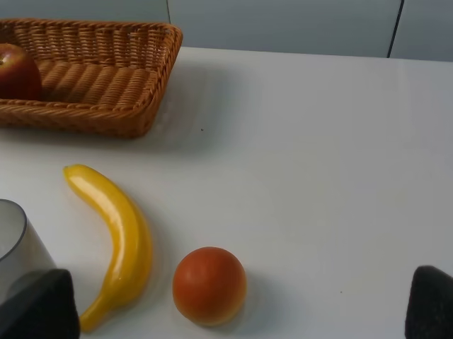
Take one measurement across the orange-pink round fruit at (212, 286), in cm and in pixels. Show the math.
Physical size ≈ 5.9 cm
Edge pixels: (173, 286), (245, 286)
Size in the image = 245 - 173 = 72 px
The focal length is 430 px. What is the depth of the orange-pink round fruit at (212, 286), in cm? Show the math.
Distance from the camera = focal length · physical size / size in the image = 430 · 5.9 / 72 = 35.2 cm
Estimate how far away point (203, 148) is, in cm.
52.0
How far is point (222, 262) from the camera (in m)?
0.344
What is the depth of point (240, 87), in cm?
60.1
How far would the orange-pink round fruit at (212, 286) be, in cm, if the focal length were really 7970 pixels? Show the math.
Distance from the camera = focal length · physical size / size in the image = 7970 · 5.9 / 72 = 653.1 cm
